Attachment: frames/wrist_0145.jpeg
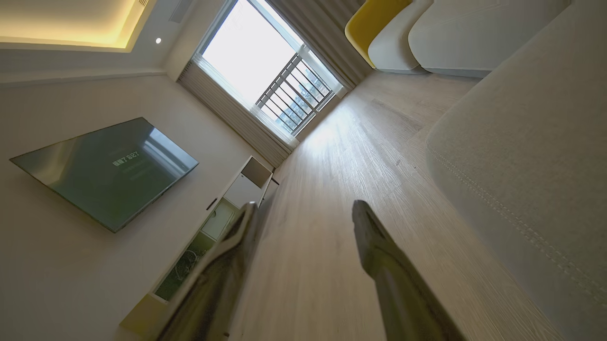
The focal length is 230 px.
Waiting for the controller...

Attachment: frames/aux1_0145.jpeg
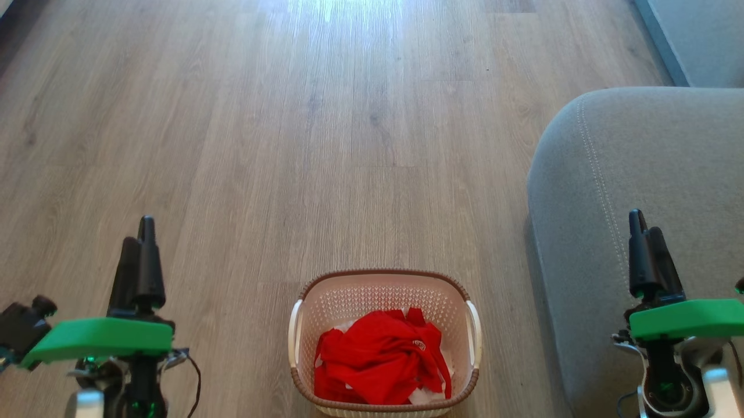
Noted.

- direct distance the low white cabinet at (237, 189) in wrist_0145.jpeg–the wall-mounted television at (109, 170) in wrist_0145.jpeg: 3.1 feet
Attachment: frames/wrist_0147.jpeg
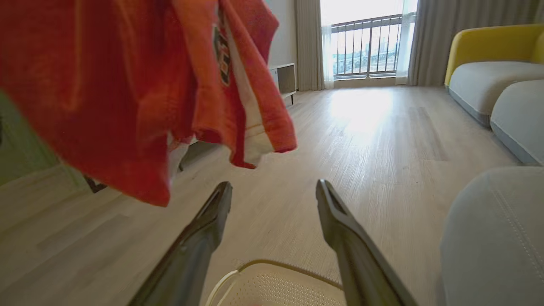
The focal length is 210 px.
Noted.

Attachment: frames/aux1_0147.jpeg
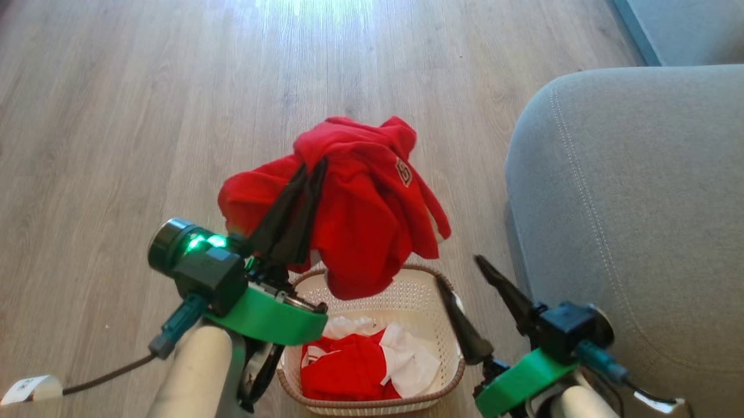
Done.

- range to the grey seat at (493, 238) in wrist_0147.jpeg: 1.1 feet
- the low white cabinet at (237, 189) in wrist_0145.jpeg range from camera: 7.0 feet
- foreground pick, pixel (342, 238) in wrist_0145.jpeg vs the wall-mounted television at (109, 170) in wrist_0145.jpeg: Pixel (342, 238) in wrist_0145.jpeg
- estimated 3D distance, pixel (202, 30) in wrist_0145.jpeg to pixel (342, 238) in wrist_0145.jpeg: 11.2 feet
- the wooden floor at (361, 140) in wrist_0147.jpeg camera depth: 4.7 feet
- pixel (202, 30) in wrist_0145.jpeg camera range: 10.3 feet
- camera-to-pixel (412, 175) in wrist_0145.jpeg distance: 3.3 feet
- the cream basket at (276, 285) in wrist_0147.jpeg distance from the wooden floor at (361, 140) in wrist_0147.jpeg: 3.9 feet
